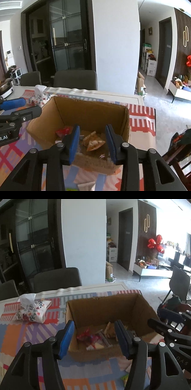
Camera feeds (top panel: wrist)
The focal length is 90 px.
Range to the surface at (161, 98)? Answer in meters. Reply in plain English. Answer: I'd estimate 1.78 metres.
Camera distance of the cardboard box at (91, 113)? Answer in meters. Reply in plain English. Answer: 0.27 metres or so.
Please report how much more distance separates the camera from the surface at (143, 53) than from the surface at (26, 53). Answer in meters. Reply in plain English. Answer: Roughly 1.82 metres farther from the camera.
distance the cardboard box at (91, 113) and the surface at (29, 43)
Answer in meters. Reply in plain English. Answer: About 2.18 metres, straight-line.
